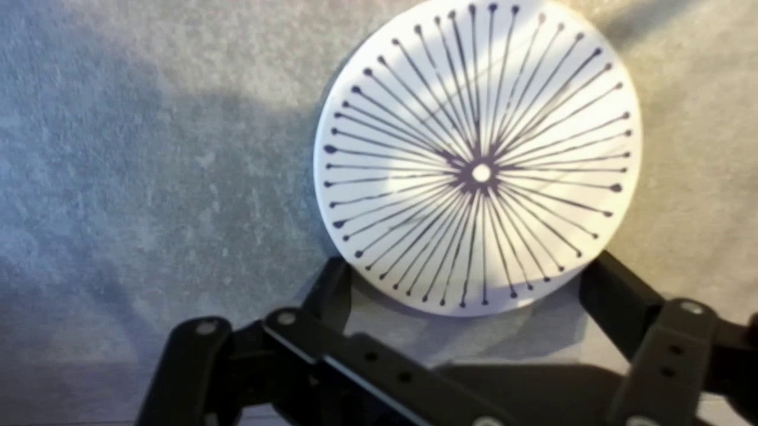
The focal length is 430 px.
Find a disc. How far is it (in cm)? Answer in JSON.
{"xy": [477, 151], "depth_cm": 13.7}
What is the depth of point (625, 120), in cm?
13.6
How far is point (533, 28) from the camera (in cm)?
12.6
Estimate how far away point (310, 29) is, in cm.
12.8
